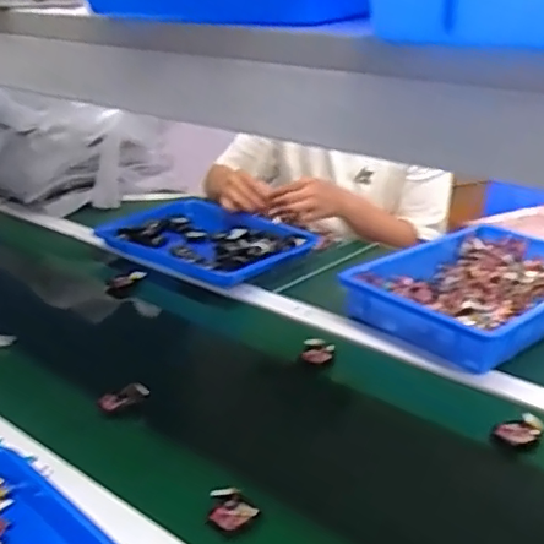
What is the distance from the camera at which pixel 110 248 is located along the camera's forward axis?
1131 millimetres

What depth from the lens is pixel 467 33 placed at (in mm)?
279

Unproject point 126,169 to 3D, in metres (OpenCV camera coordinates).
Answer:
(-0.290, -0.203, 1.388)

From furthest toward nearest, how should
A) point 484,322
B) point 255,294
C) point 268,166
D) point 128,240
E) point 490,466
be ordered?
point 268,166, point 128,240, point 255,294, point 484,322, point 490,466

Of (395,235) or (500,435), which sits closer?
(500,435)

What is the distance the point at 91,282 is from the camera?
4.495 feet

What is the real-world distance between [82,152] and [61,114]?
0.08m

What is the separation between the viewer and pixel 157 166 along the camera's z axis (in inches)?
57.58

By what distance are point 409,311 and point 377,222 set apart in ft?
1.19

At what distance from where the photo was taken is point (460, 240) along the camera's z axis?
3.525 ft

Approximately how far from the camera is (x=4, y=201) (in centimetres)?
134.3

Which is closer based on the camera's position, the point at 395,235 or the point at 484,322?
the point at 484,322

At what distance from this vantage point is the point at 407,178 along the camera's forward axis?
1229 millimetres

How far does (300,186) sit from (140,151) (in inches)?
16.04

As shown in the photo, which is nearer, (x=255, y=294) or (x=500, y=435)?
(x=500, y=435)

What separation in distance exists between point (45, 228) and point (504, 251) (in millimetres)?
856

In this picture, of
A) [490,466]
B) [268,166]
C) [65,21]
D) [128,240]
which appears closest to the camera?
[65,21]

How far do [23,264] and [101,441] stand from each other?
0.82 metres

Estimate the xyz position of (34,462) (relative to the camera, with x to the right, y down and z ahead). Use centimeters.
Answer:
(-22.9, 18.4, 65.6)

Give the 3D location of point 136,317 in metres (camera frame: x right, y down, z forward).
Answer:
(-0.281, 0.096, 1.425)

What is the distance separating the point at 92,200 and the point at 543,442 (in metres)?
0.91

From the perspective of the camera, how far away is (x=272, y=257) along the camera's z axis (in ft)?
3.43

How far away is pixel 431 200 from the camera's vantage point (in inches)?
48.57
